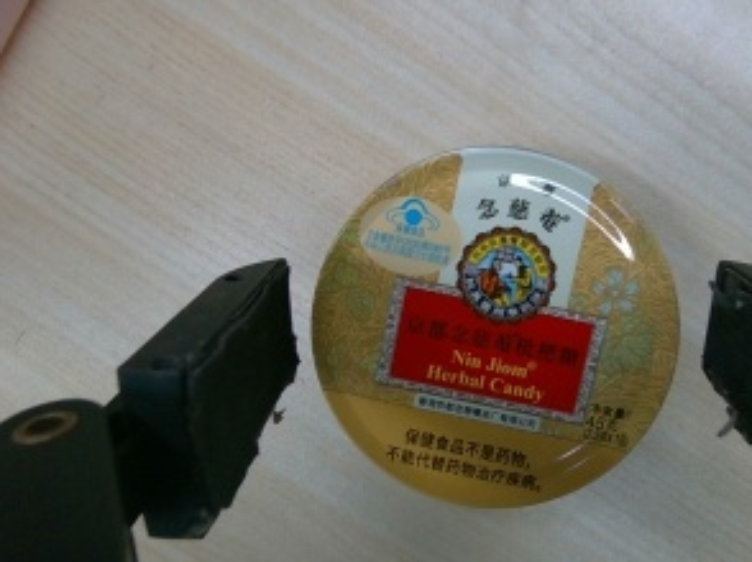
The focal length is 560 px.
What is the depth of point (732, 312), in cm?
8.5
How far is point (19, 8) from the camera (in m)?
0.121
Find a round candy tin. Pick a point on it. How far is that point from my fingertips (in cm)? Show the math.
Where the fingertips would meet: pixel (493, 287), depth ~ 11.2 cm
Round candy tin: pixel (497, 323), depth ~ 10.5 cm
Forward = object depth - fingertip depth = 10.5 - 11.2 = -0.7 cm
Right of the fingertips ~ 0.0 cm
Down from the fingertips ~ 0.6 cm
Straight-line distance = sqrt(forward**2 + right**2 + down**2) = sqrt((-0.7)**2 + 0.0**2 + 0.6**2) = 0.9 cm
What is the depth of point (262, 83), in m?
0.126
